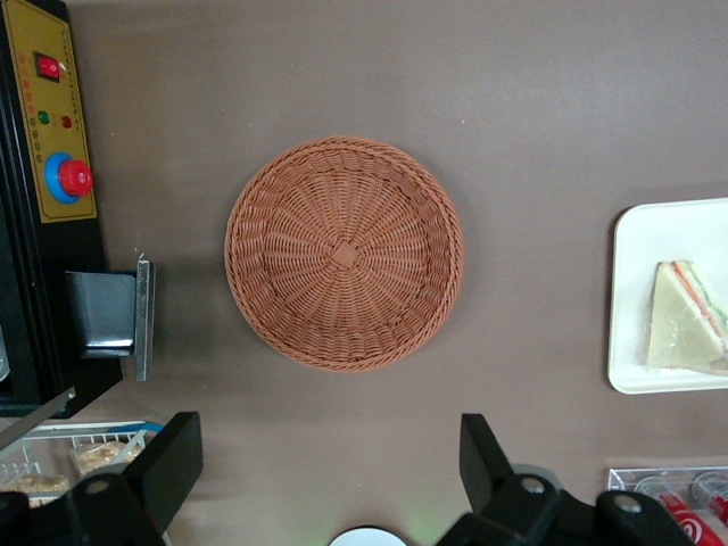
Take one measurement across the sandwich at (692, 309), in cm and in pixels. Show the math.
True size ≈ 14.0 cm
Opposite edges: (686, 370), (696, 269)
Size in pixels = √((696 − 686)² + (370 − 269)²) = 101 px
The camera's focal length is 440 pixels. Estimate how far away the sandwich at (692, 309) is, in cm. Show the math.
Depth = focal length × true size ÷ size in pixels = 440 × 14.0 ÷ 101 = 61.0 cm
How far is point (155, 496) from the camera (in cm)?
11.6
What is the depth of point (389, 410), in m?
0.649
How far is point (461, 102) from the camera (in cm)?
54.5
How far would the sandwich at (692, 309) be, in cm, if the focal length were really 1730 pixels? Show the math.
Depth = focal length × true size ÷ size in pixels = 1730 × 14.0 ÷ 101 = 239.8 cm
